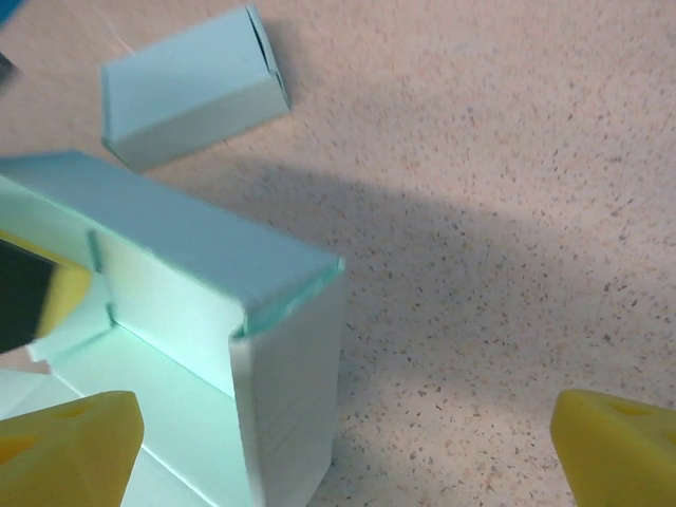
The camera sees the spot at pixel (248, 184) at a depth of 13.3 inches.
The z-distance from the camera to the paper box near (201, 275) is 4.2 inches.
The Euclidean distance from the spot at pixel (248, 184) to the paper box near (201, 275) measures 9.6 inches.
